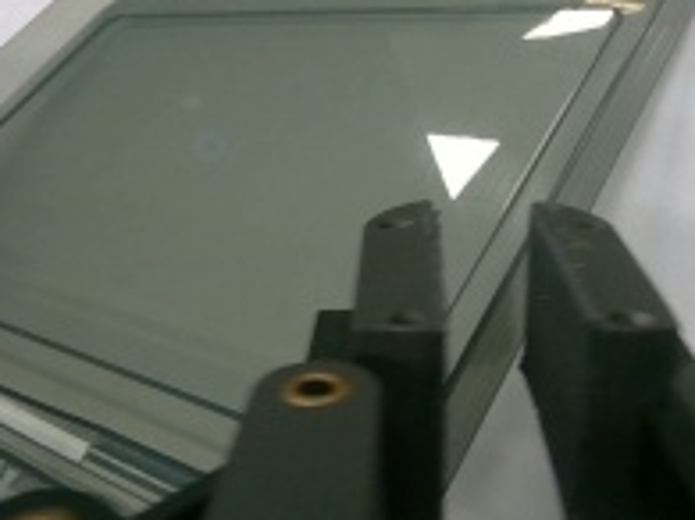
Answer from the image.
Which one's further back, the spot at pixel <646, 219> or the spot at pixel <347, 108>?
the spot at pixel <347, 108>
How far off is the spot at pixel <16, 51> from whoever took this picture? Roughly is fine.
27 centimeters
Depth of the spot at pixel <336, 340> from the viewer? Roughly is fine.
8 centimeters
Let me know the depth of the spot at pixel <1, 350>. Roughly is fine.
18 centimeters
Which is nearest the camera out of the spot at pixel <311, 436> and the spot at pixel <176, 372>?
the spot at pixel <311, 436>
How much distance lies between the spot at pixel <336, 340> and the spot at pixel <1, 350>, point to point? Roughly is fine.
12 centimeters
